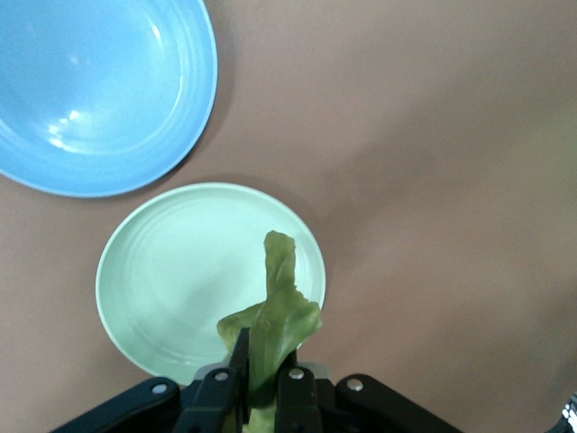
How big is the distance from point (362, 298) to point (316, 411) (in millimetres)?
269

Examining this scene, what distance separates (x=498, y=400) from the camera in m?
0.416

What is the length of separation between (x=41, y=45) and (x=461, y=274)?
0.415 m

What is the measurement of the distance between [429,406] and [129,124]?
42.8 centimetres

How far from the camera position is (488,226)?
0.350 m

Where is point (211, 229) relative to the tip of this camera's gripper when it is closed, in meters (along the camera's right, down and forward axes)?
(-0.057, -0.050, 0.137)

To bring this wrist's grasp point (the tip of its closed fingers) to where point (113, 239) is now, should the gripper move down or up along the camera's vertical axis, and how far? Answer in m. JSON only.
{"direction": "up", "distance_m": 0.043}

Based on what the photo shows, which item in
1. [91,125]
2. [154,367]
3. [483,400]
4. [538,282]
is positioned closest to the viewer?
[91,125]

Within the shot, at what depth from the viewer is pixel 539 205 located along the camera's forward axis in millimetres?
353

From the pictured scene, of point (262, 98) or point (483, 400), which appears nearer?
point (262, 98)

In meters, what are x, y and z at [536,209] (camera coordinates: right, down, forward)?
(0.252, -0.008, 0.354)

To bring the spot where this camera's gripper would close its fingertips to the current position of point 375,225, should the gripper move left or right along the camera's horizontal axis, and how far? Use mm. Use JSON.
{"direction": "right", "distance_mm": 92}

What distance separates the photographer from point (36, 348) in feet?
1.026

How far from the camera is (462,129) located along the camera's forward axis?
32.0 centimetres

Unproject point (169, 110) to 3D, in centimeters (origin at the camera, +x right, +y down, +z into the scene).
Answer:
(-9.5, -8.4, 27.1)

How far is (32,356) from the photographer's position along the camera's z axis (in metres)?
0.314

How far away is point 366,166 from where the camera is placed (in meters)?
0.322

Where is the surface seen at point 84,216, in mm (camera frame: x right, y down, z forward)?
(-171, -1, 287)

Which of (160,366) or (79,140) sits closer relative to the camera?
(79,140)

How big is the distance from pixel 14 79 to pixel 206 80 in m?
0.137

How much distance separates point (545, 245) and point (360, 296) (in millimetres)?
208

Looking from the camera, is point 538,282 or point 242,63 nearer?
point 242,63

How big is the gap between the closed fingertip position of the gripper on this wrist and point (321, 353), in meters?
0.217

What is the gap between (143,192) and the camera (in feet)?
0.941

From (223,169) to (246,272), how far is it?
0.095m

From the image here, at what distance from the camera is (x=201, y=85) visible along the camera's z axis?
26.5cm

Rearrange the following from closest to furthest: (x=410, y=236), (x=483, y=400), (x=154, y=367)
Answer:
(x=154, y=367), (x=410, y=236), (x=483, y=400)
